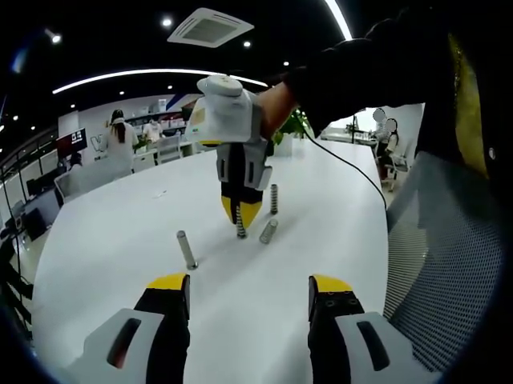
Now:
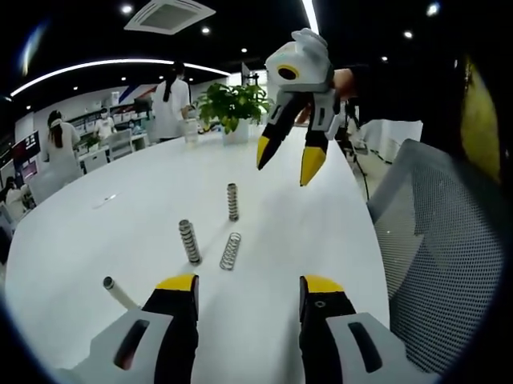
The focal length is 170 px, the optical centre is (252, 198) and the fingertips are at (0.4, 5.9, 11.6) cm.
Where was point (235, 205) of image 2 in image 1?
[275, 200]
